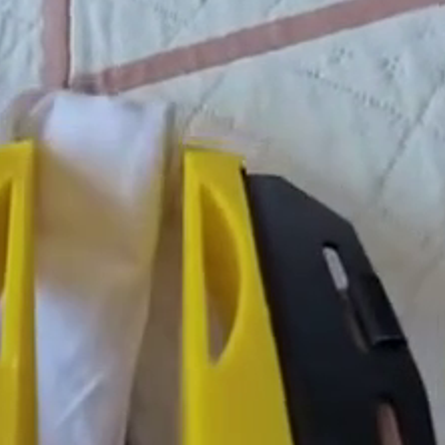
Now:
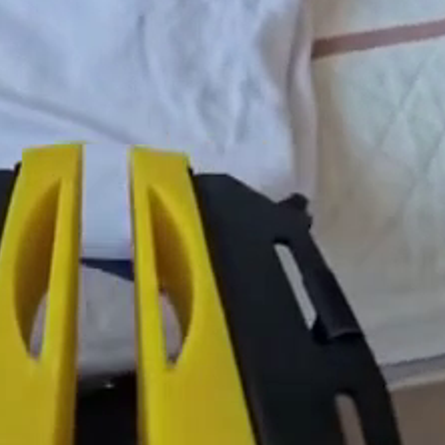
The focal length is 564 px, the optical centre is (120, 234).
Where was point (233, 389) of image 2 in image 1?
moved
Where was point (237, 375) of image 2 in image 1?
moved
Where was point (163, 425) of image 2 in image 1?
moved
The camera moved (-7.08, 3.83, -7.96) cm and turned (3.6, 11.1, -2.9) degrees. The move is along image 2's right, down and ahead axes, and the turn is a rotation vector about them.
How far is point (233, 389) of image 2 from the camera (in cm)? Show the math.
Match in image 1: it moved, so can't triangulate
Estimated depth: about 7.4 cm
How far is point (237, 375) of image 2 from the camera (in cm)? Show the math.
Match in image 1: it moved, so can't triangulate
Estimated depth: about 7.6 cm
